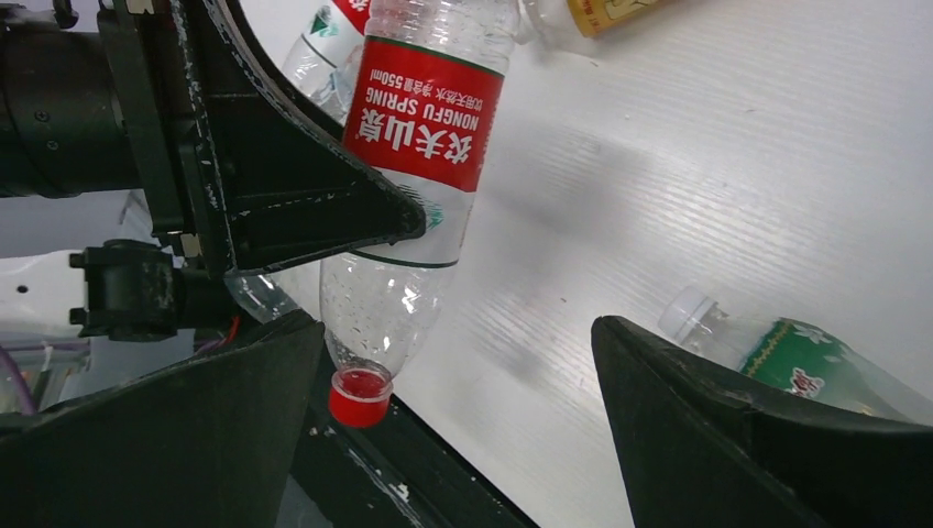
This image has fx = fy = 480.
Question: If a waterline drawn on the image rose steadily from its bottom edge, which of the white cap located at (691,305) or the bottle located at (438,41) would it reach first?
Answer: The white cap

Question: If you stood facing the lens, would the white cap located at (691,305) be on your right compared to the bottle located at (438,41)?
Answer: No

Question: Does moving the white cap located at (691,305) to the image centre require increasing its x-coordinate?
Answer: No

